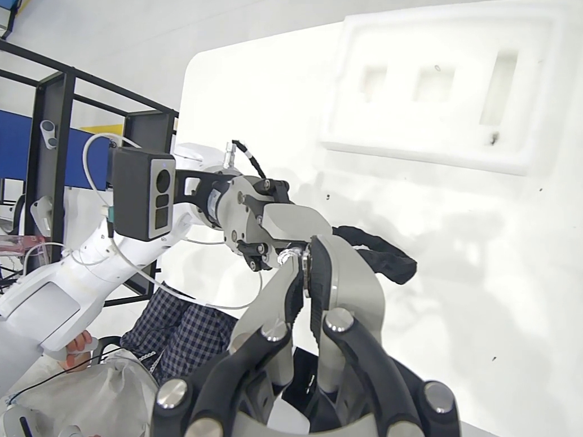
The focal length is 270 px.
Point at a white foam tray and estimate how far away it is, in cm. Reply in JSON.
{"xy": [441, 136], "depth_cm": 36.2}
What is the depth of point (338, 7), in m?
1.11
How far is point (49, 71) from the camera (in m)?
2.56
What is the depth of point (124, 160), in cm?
19.1
